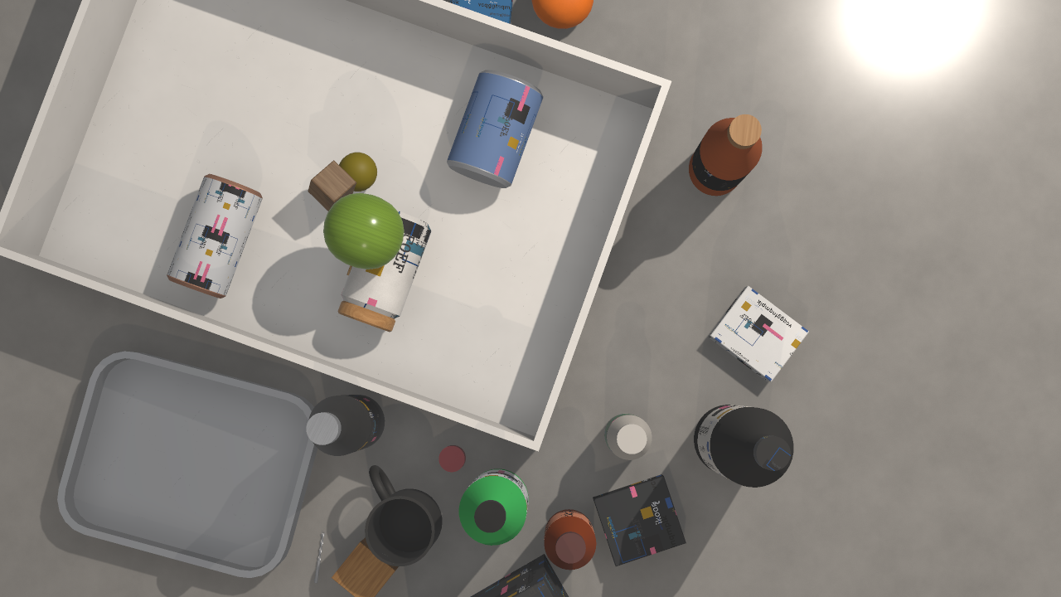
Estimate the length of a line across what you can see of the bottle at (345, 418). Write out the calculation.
Actual span ~ 5.9 cm
Endpoints: (345, 395), (345, 454)
Span in the image = 454 - 395 = 59 px
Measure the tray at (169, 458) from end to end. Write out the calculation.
Actual span ~ 25.7 cm
Endpoints: (74, 432), (304, 495)
Span in the image = sqrt((304 - 74)**2 + (495 - 432)**2) = 238 px
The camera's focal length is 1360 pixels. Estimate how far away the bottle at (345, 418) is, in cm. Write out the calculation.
Distance = focal length * actual span / span in the image = 1360 * 5.9 / 59 = 136.0 cm
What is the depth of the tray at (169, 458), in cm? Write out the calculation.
Distance = focal length * actual span / span in the image = 1360 * 25.7 / 238 = 146.9 cm
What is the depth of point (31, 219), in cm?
145.6
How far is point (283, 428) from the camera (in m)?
1.49
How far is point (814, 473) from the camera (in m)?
1.48
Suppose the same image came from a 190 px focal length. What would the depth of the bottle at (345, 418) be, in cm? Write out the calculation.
Distance = focal length * actual span / span in the image = 190 * 5.9 / 59 = 19.0 cm
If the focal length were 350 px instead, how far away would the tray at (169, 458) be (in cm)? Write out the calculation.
Distance = focal length * actual span / span in the image = 350 * 25.7 / 238 = 37.8 cm
